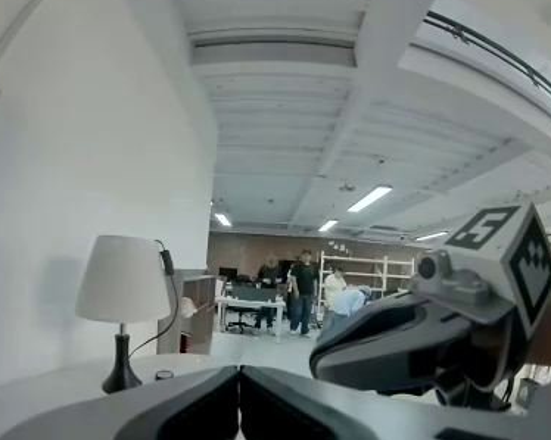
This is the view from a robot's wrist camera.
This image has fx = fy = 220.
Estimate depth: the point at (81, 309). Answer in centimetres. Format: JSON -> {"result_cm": 30.5}
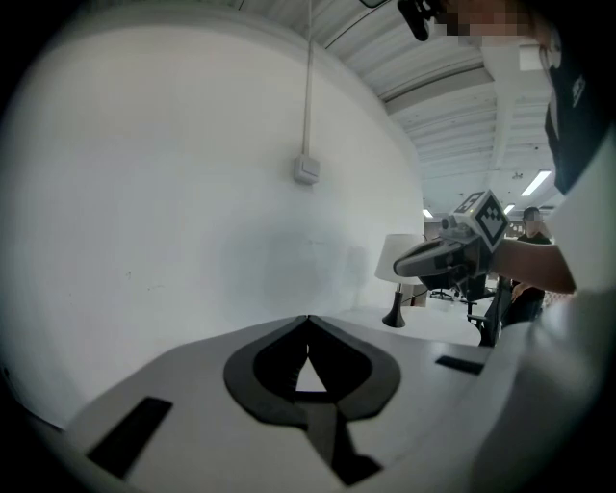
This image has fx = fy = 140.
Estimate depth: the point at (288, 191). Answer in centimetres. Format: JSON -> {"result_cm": 49.0}
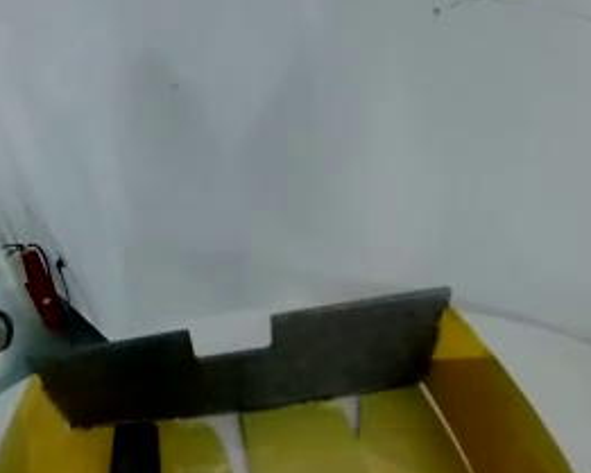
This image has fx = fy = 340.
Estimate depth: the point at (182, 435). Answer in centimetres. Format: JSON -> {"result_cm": 13.8}
